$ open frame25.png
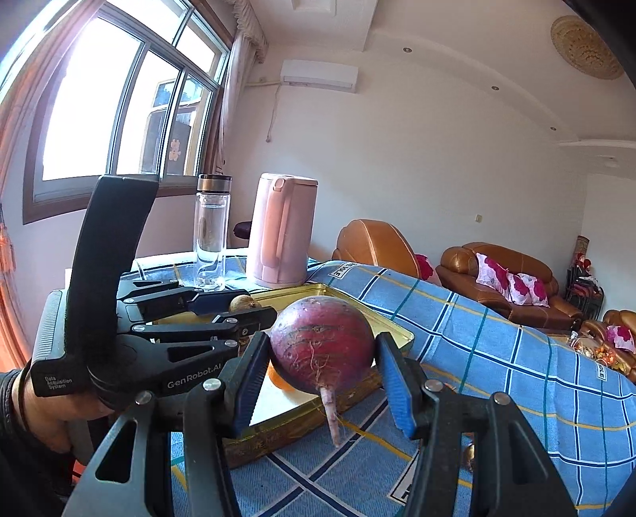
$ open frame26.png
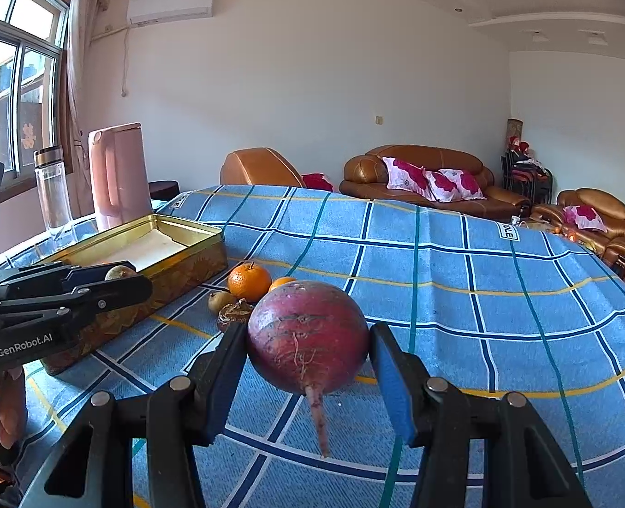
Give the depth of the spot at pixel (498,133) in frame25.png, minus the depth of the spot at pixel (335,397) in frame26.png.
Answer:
1.85 m
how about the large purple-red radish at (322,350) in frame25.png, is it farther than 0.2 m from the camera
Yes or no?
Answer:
no
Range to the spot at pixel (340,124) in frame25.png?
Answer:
roughly 2.18 m
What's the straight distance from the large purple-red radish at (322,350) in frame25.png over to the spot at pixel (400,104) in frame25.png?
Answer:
roughly 2.82 m
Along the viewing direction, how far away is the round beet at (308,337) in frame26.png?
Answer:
roughly 0.10 m
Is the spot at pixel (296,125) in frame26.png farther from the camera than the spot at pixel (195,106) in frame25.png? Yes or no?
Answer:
yes
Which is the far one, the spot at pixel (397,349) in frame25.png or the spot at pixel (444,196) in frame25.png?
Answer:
the spot at pixel (444,196) in frame25.png
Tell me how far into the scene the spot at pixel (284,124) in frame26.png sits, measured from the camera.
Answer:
roughly 2.45 m
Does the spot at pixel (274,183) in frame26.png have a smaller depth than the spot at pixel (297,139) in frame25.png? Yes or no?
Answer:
yes
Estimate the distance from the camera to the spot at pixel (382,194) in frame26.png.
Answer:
roughly 2.20 m
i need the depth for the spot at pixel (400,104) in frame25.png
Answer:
roughly 2.06 m
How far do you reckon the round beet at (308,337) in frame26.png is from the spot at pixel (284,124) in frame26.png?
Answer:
roughly 2.67 m
